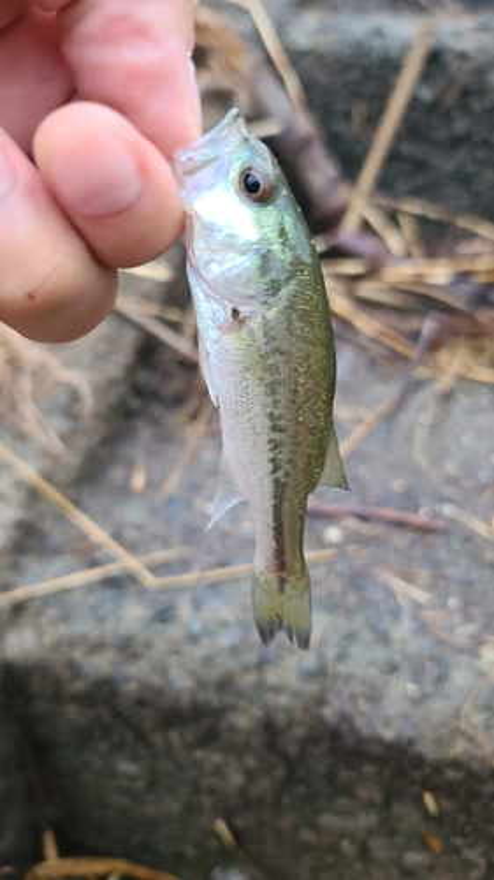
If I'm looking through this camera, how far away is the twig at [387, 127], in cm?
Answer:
36.1
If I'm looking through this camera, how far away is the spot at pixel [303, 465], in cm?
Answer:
17.5
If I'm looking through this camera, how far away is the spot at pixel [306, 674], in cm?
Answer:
22.9
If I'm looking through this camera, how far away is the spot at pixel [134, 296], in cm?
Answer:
31.0
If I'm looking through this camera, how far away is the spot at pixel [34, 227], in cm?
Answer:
15.4
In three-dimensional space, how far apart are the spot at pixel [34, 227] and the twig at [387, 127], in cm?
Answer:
22.7
